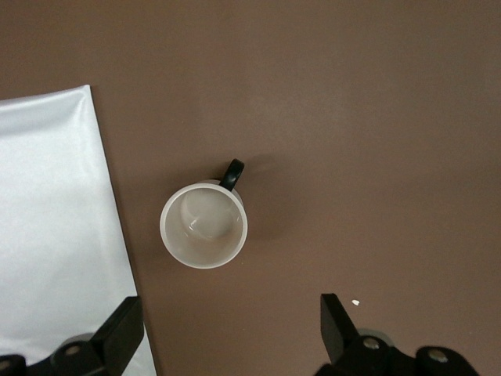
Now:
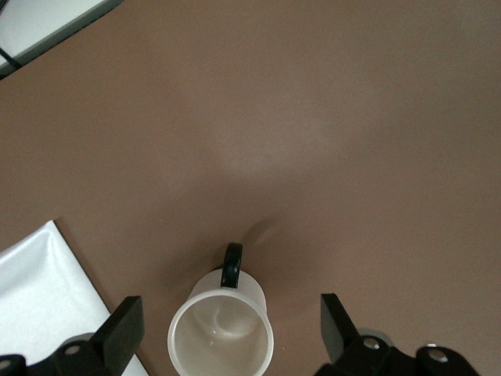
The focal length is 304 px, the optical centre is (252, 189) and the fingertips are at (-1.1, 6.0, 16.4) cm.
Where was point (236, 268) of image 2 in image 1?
[235, 178]
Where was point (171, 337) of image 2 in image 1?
[165, 210]
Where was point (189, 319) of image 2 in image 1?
[179, 207]
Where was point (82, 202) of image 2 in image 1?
[120, 80]
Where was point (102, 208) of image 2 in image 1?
[136, 92]
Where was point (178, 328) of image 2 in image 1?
[171, 207]
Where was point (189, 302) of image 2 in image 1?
[189, 188]
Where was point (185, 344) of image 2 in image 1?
[171, 224]
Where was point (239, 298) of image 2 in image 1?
[231, 197]
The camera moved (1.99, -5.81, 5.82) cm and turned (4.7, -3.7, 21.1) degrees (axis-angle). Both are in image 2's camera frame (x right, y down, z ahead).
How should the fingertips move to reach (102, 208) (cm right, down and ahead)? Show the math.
Match in image 1: (136, 92)
Lens distortion: small
Without the rotation = (136, 92) rotated by (-4.7, 3.7, -21.1) degrees = (138, 163)
Shift in y = 163 - 208 = -45 px
Pixels from centre = 163 - 189 = -26 px
Depth = (focal length × move down - pixels from centre × move ahead) / shift = (304 × (-5.81) - (-26) × 5.82) / (-45) = (-1766.24 - (-151.32)) / (-45) = -1614.92 / (-45) = 35.9 cm
Right of the camera = (x - centre x) × depth / focal length = (102 - 252) × 35.9 / 304 = -17.7 cm
Down from the camera = (y - centre y) × depth / focal length = (208 - 189) × 35.9 / 304 = 2.2 cm
Offset = (right, down, depth) - fingertips = (-17.7, 2.2, 35.9) - (-1.1, 6.0, 16.4) = (-16.6, -3.8, 19.5) cm
Would closing now pinch that exact spot? no
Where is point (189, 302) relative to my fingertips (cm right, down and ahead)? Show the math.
Match in image 1: (189, 188)
Lens distortion: small
Without the rotation = (189, 188) rotated by (-4.7, 3.7, -21.1) degrees = (217, 231)
Shift in y = 231 - 302 = -71 px
Pixels from centre = 231 - 189 = 42 px
Depth = (focal length × move down - pixels from centre × move ahead) / shift = (304 × (-5.81) - 42 × 5.82) / (-71) = (-1766.24 - 244.44) / (-71) = -2010.68 / (-71) = 28.3 cm
Right of the camera = (x - centre x) × depth / focal length = (189 - 252) × 28.3 / 304 = -5.9 cm
Down from the camera = (y - centre y) × depth / focal length = (302 - 189) × 28.3 / 304 = 10.5 cm
Offset = (right, down, depth) - fingertips = (-5.9, 10.5, 28.3) - (-1.1, 6.0, 16.4) = (-4.8, 4.5, 11.9) cm
Would closing now pinch that exact spot? no
